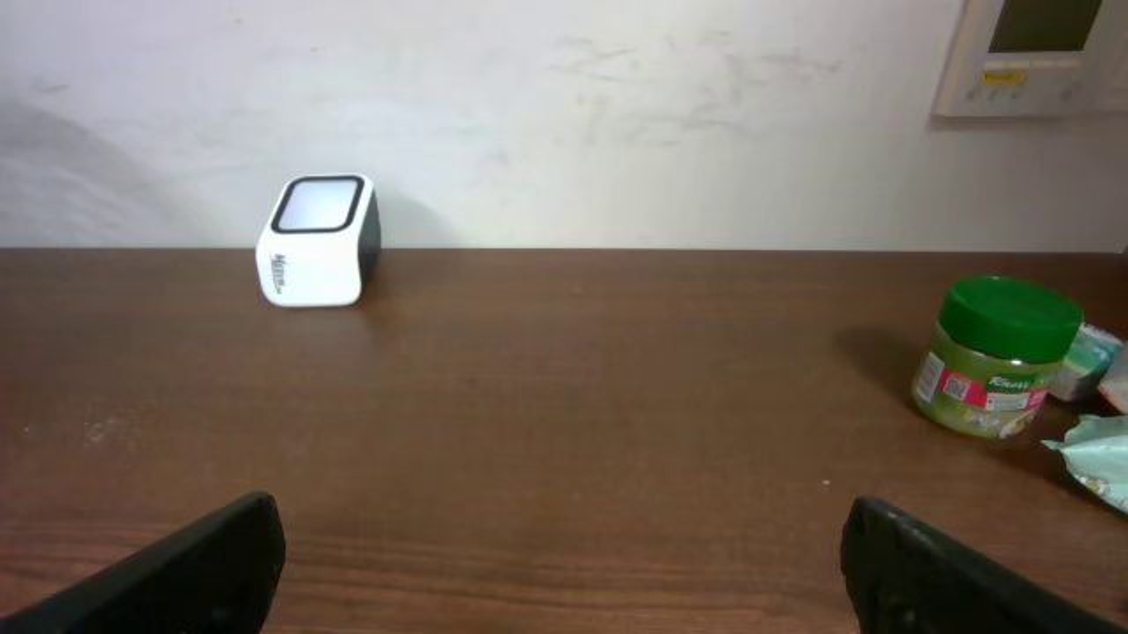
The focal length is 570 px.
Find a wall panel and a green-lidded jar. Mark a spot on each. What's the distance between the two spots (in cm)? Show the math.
Wall panel: pixel (1040, 51), depth ≈ 50.6 cm
Green-lidded jar: pixel (993, 358), depth ≈ 32.8 cm
Difference in the image plane ≈ 31.5 cm
Depth difference = 50.6 - 32.8 = 17.8 cm
Distance = sqrt(difference in the image plane^2 + depth difference^2) = sqrt(31.5^2 + 17.8^2) = 36.2 cm
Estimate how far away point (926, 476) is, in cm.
33.1
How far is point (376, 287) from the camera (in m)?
0.555
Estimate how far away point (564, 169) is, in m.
0.592
